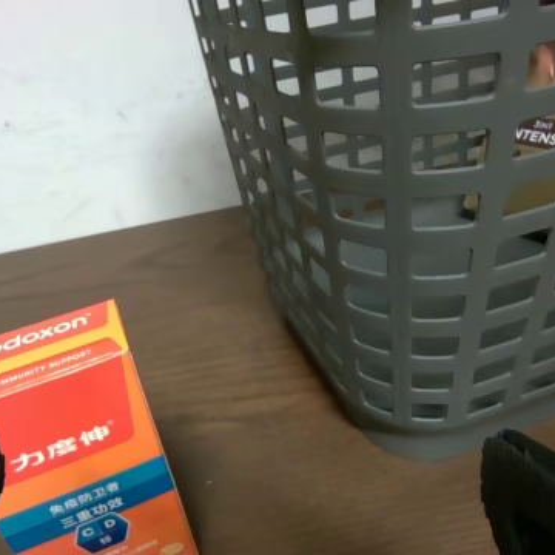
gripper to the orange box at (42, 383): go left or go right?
left
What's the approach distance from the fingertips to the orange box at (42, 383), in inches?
approximately 2.5 in
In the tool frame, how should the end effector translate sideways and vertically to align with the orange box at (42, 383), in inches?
2.6 in left and 1.3 in down
